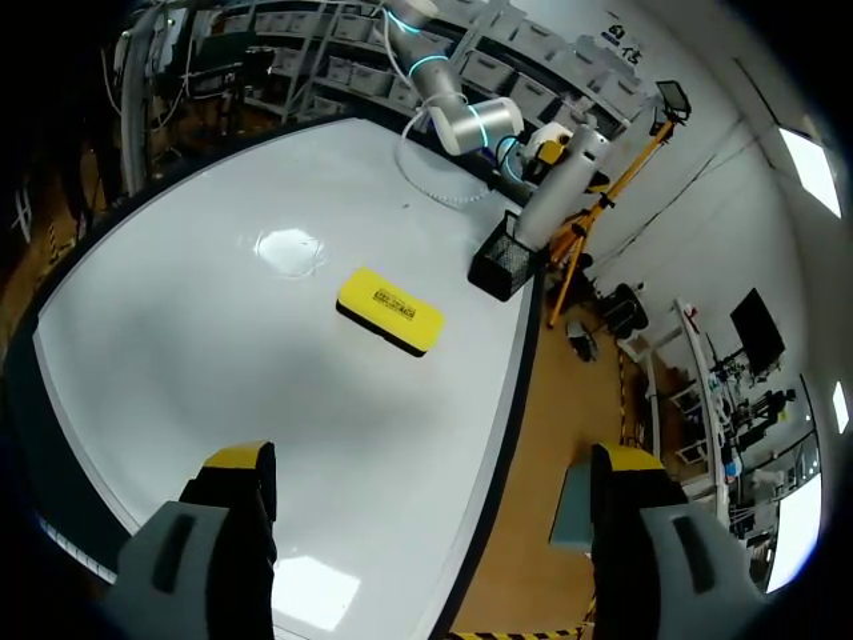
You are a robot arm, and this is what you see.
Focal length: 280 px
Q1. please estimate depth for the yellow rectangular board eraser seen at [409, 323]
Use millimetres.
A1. roughly 280 millimetres

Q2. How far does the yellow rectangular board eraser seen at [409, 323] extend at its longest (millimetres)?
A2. roughly 110 millimetres

